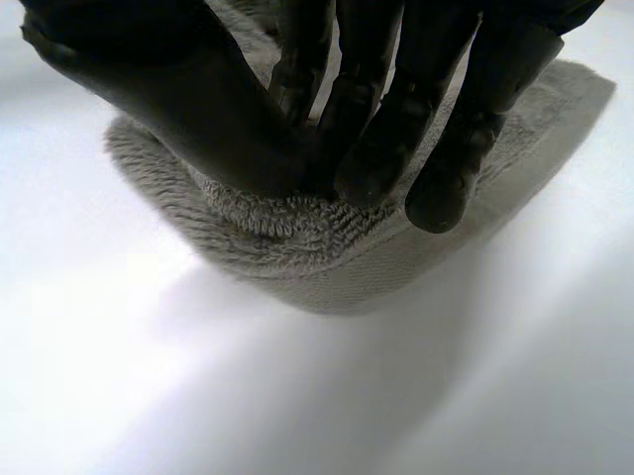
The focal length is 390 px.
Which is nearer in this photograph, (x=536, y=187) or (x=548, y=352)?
(x=548, y=352)

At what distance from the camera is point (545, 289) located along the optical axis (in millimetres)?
141

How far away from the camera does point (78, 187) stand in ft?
0.503

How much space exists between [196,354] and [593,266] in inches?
5.88

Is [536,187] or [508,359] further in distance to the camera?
[536,187]

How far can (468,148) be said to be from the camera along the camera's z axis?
11.1 cm

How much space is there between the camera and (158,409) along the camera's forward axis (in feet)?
0.367

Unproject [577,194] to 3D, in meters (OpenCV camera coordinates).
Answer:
(0.120, -0.018, 0.176)

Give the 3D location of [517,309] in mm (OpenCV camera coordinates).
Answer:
(71, 26, 136)

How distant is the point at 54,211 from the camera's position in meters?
0.147

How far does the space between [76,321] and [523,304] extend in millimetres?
151

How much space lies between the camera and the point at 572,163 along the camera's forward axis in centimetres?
19.2

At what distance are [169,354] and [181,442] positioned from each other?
26 millimetres

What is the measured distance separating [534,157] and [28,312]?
22.2 centimetres

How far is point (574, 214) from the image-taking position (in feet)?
0.549

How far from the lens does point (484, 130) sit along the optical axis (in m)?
0.111

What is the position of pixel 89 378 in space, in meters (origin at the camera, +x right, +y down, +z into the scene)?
(-0.067, 0.043, 0.115)

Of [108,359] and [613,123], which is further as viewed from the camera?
[613,123]

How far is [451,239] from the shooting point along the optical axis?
0.149 metres

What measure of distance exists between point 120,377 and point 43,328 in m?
0.032
